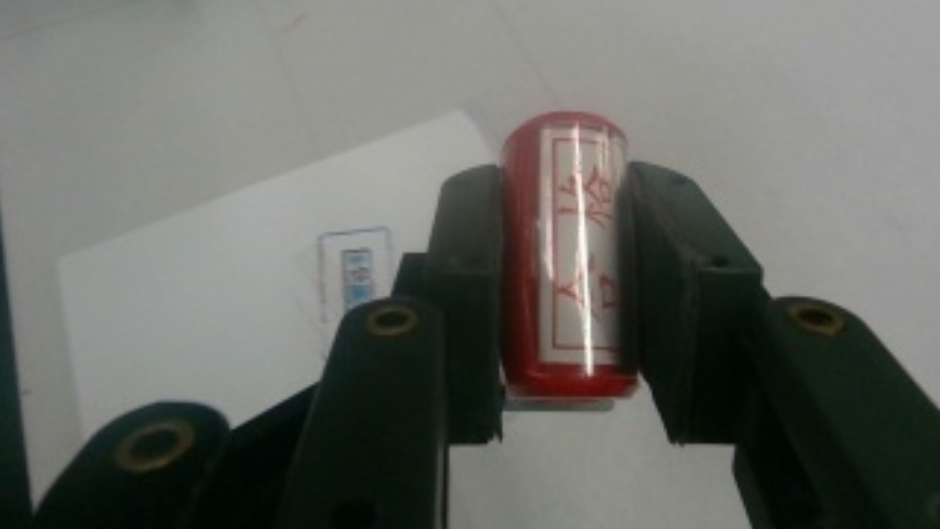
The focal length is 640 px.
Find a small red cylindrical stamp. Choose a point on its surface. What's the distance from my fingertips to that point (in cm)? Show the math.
Where the fingertips would meet: pixel (557, 218), depth ≈ 11.2 cm
Small red cylindrical stamp: pixel (571, 360), depth ≈ 8.7 cm
Ahead = object depth − fingertip depth = 8.7 − 11.2 = -2.5 cm
Right of the fingertips ≈ 0.0 cm
Down from the fingertips ≈ 1.8 cm
Distance = √(ahead² + right² + down²) = √((-2.5)² + 0.0² + 1.8²) = 3.1 cm
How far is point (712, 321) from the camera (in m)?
0.074
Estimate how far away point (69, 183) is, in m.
0.224
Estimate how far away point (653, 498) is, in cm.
18.3
